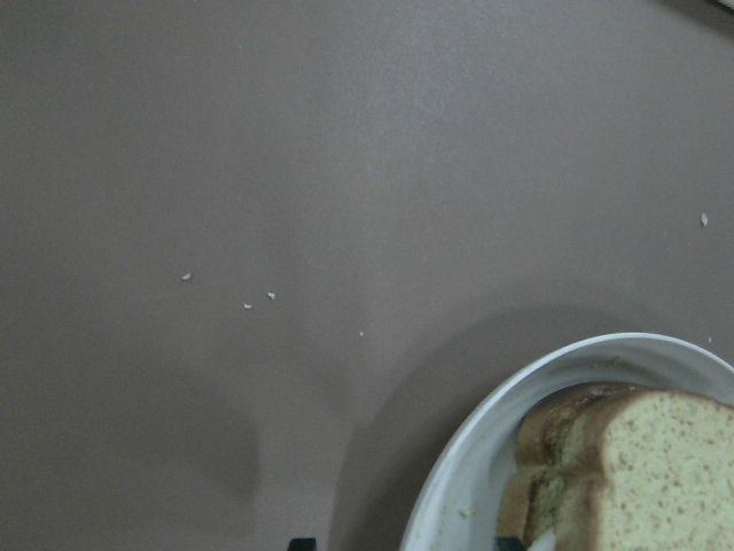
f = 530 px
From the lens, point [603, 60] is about 9.8 inches away.
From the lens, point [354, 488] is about 7.4 inches away.
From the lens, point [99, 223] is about 6.7 inches away.
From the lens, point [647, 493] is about 6.8 inches away.
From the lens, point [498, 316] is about 8.5 inches away.
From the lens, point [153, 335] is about 6.8 inches away.
